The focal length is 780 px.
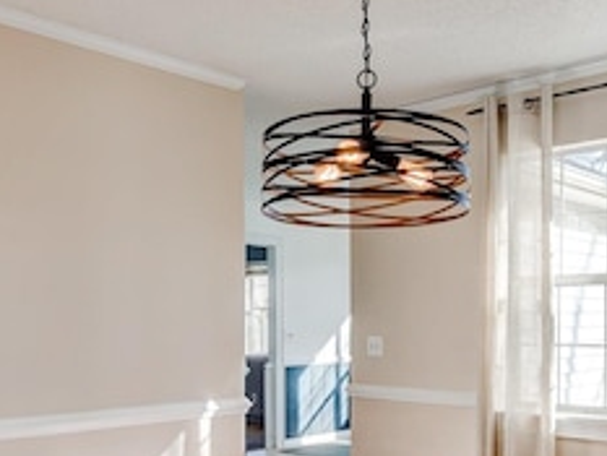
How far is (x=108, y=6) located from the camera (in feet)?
11.0

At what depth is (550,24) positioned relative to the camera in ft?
11.3

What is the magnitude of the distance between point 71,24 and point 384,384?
8.33 feet

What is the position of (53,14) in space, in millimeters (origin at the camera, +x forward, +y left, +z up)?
(3446, 999, 839)

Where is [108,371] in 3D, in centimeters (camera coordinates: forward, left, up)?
(355, 87, -66)

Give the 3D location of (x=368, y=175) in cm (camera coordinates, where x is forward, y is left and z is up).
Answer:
(196, -17, 12)

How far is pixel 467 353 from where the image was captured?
425cm

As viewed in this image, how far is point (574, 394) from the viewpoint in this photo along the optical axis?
3858mm

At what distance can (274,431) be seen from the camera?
793 cm

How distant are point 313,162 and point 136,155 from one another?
1.99 meters

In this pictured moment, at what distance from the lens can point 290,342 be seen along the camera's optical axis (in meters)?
8.25

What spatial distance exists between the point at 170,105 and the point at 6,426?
5.48 ft

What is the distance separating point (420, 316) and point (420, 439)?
2.36 ft

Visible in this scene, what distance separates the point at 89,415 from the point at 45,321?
46 centimetres

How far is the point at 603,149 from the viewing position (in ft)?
12.9

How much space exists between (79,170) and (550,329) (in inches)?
91.9

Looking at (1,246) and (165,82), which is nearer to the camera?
(1,246)

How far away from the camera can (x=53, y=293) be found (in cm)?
342

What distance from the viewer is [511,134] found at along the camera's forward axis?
4048 mm
